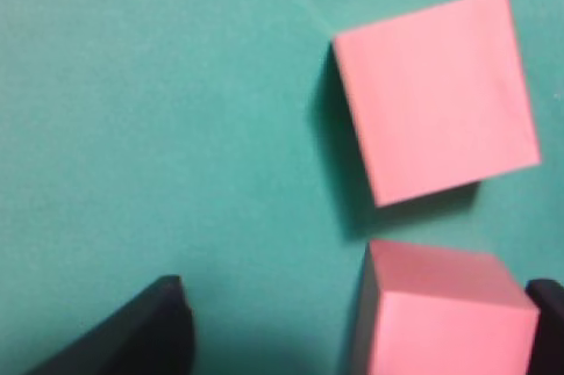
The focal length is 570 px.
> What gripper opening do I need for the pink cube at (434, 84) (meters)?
0.030 m
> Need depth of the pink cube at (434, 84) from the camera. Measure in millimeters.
97 mm
